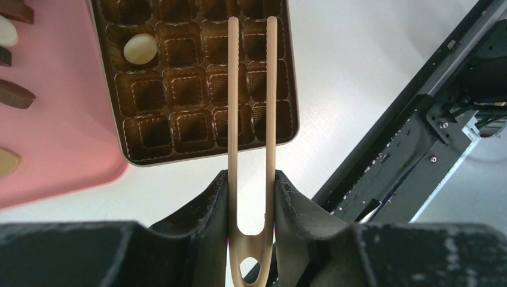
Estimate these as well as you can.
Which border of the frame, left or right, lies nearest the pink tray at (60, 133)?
left
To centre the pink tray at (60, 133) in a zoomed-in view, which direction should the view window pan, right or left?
left
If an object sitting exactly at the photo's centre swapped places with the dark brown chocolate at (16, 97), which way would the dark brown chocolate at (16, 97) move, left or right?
right
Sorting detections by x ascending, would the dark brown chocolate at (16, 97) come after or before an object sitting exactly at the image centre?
before
